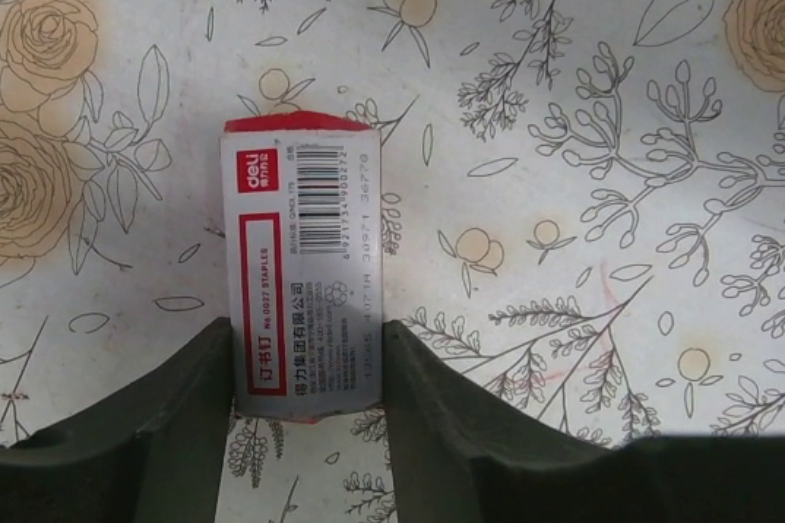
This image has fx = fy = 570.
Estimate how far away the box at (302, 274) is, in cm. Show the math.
Physical span ≈ 7.2 cm
Edges: (299, 113), (305, 419)
Span in the image = sqrt((305 - 299)^2 + (419 - 113)^2) = 306 px
Depth = focal length * physical span / span in the image = 570 * 7.2 / 306 = 13.4 cm
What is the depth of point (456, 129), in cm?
15.2
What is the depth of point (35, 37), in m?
0.150
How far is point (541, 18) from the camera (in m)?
0.152
